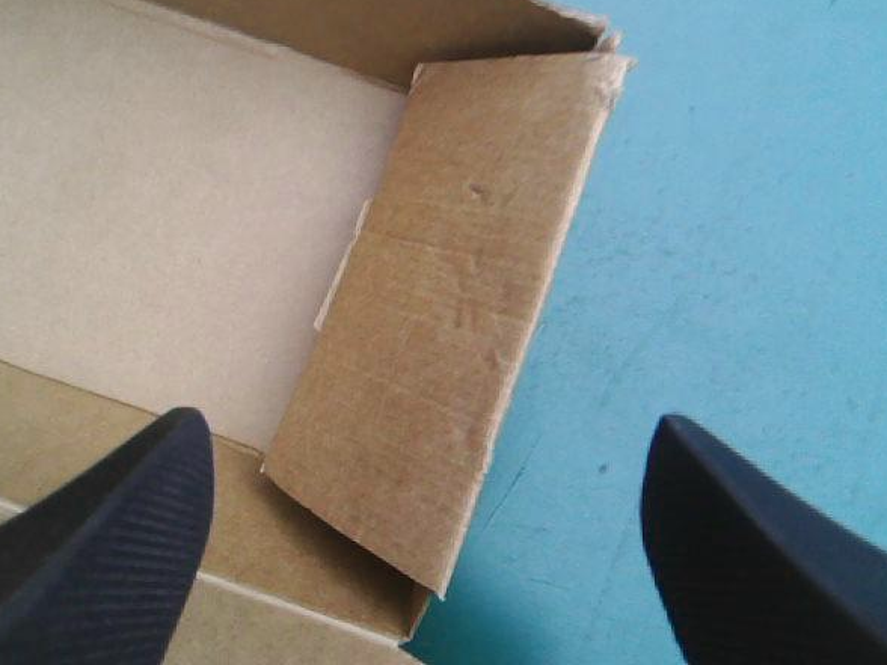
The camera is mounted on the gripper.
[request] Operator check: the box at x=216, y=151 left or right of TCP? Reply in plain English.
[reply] Relative to the gripper, the box at x=216, y=151 is on the left.
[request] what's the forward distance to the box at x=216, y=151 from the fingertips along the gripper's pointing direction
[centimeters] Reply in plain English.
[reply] The remaining forward travel before the fingers are even with the box at x=216, y=151 is 23.9 cm.
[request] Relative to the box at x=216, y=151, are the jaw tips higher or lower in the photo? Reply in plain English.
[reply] The jaw tips are lower in the photo.
